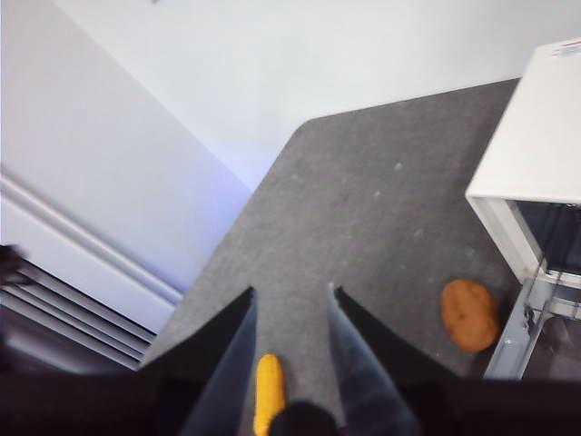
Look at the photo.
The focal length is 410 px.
Prompt: I'm aiming for the potato at (x=469, y=314): left or right from here?
Response: right

Prompt: Check the distance from my fingertips to the oven at (x=536, y=136). I need it in inches. Digits only.
Response: 13.0

Prompt: Distance the end effector must still advance to draw level with the potato at (x=469, y=314), in inches? Digits only.
Response: 10.8

